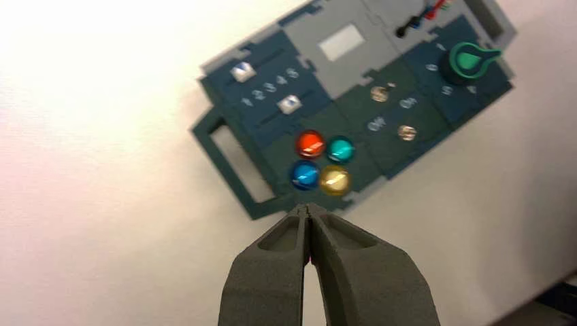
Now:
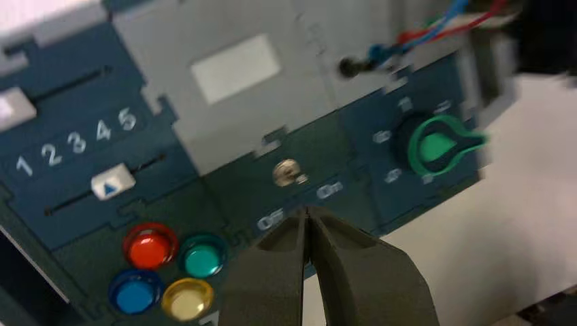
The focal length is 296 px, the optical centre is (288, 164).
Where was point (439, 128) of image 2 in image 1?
[466, 49]
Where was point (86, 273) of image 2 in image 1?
[277, 163]
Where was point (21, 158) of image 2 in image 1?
[244, 98]
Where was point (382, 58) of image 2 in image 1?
[418, 23]
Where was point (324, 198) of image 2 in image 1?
[406, 108]
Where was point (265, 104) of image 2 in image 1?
[359, 57]
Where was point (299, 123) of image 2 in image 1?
[380, 65]
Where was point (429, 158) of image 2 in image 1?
[465, 67]
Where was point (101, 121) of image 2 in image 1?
[279, 75]
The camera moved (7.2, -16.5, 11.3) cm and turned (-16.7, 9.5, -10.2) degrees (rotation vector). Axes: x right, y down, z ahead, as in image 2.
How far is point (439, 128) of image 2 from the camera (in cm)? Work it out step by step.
Match in image 1: (466, 49)
Lens distortion: small
Corrected for the turn = (466, 49) rotated by (16.7, -9.5, 10.2) degrees = (451, -15)
Disparity in y = -15 - 128 = -143 px
Pixels from centre = -15 - 164 = -179 px
Depth = (focal length × move down - pixels from centre × move ahead) / disparity = (296 × (-16.5) - (-179) × 11.3) / (-143) = (-4884 - (-2022.7)) / (-143) = -2861.3 / (-143) = 20.0 cm
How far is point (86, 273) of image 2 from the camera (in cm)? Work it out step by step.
Match in image 1: (277, 163)
Lens distortion: small
Corrected for the turn = (277, 163) rotated by (16.7, -9.5, 10.2) degrees = (234, 67)
Disparity in y = 67 - 273 = -206 px
Pixels from centre = 67 - 164 = -97 px
Depth = (focal length × move down - pixels from centre × move ahead) / disparity = (296 × (-16.5) - (-97) × 11.3) / (-206) = (-4884 - (-1096.1)) / (-206) = -3787.9 / (-206) = 18.4 cm
